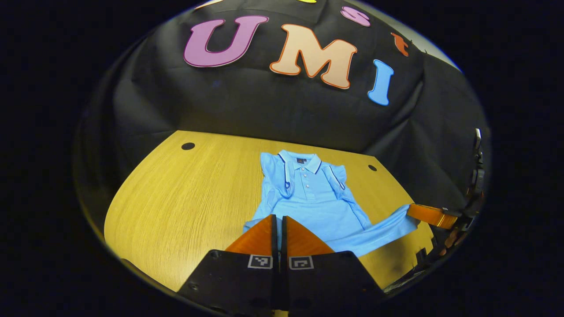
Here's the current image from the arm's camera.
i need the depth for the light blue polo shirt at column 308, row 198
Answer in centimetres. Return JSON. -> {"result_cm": 34.3}
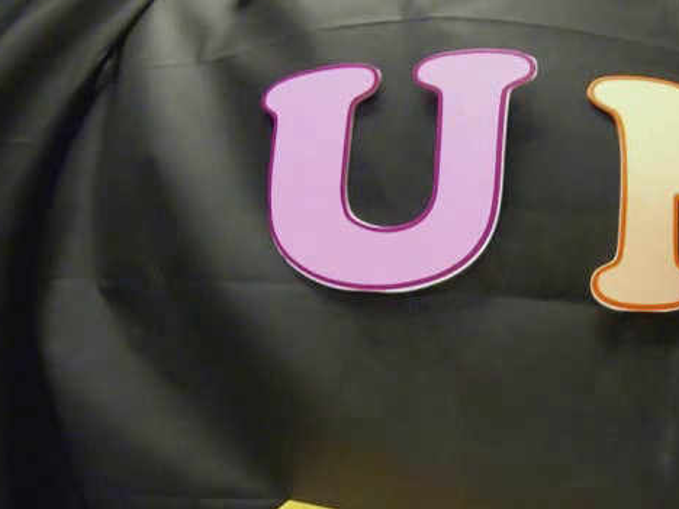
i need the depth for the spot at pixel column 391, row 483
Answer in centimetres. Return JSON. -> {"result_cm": 47.5}
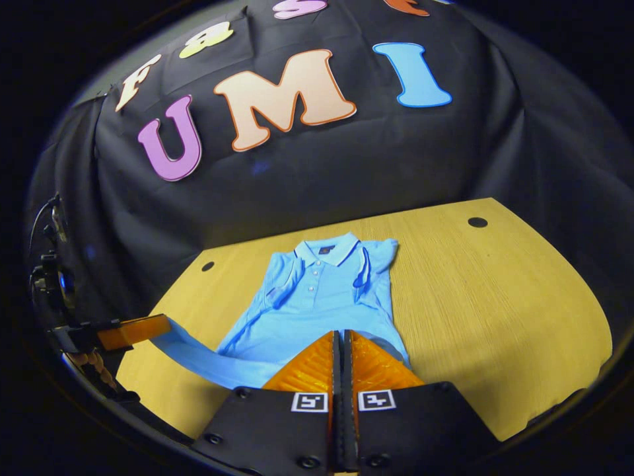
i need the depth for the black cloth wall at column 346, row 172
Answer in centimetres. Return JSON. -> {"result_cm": 55.3}
